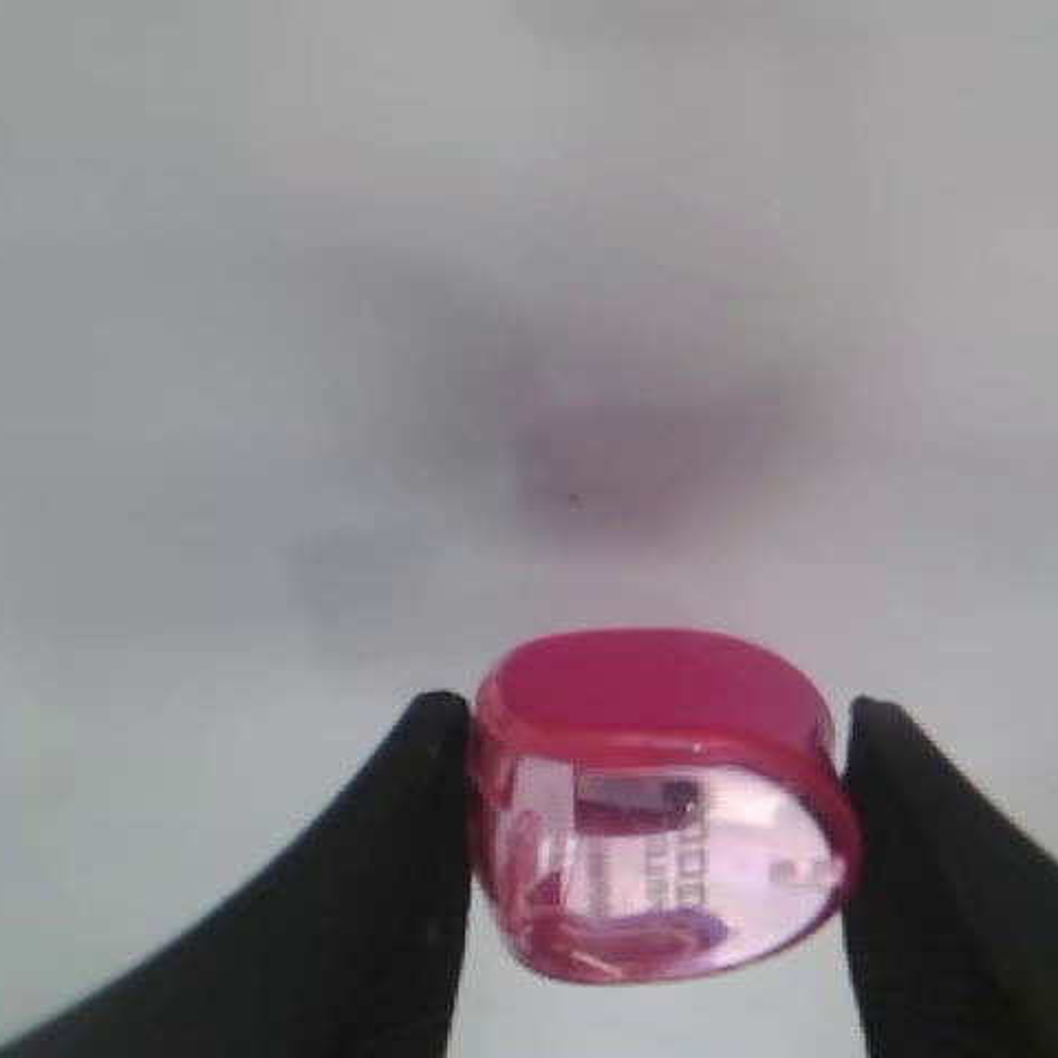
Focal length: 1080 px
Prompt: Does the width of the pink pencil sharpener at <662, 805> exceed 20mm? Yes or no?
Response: Yes.

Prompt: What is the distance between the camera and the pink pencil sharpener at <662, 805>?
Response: Around 98mm.

